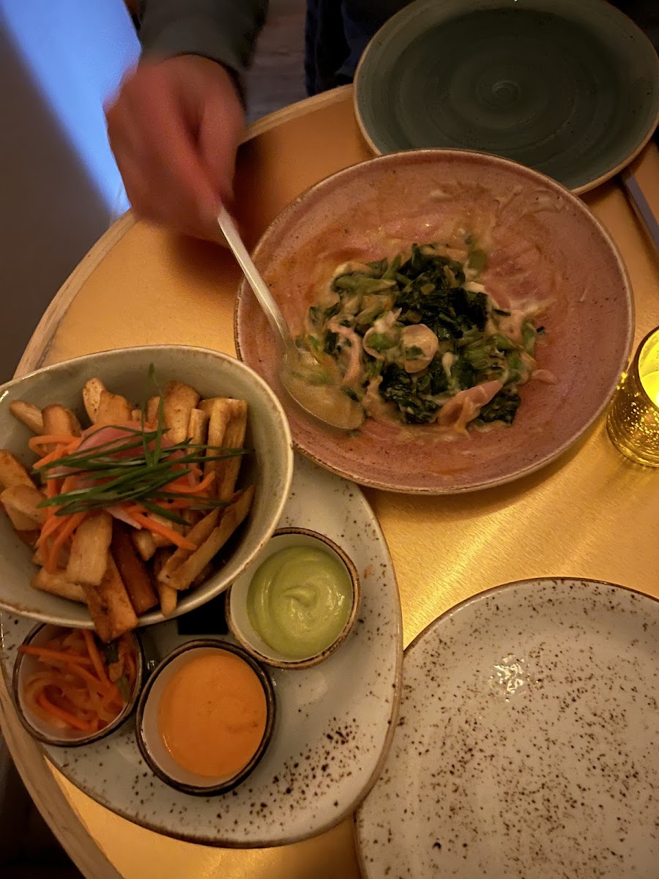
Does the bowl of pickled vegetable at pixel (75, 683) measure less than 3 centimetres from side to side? no
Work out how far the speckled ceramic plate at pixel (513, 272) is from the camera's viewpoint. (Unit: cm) 54.7 centimetres
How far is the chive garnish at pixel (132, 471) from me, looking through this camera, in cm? 40.4 centimetres
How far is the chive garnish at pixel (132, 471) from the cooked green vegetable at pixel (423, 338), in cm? 20.1 centimetres
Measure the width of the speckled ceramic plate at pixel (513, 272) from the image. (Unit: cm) 24.3 centimetres
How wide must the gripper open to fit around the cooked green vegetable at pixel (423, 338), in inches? 5.8 inches
